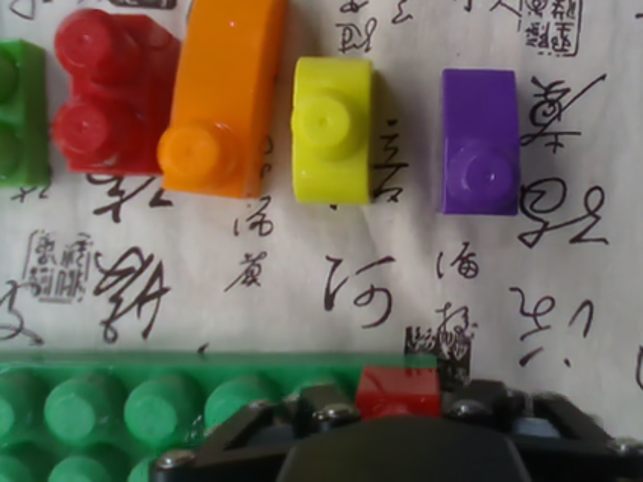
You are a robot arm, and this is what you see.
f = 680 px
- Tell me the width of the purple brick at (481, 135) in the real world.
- 3.0 centimeters
